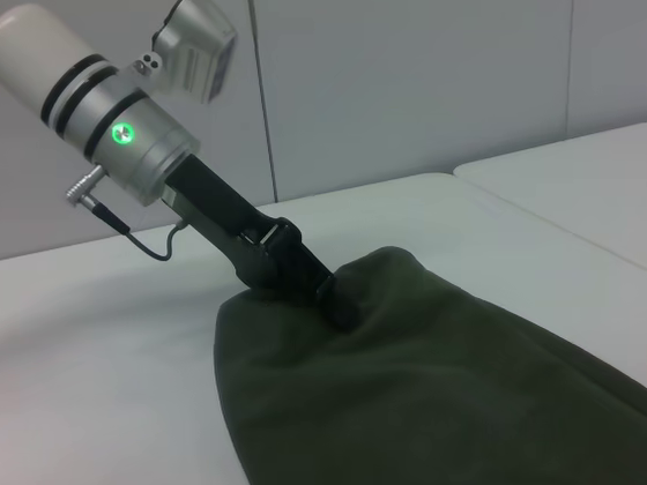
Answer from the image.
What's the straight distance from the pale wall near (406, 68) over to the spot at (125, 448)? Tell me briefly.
Best guess: 20.8 in.
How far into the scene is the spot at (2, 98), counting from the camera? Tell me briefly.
Estimated at 25.3 in.
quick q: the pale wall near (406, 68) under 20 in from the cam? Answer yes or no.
No.
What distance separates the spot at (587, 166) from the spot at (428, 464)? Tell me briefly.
Straight line: 20.8 in.
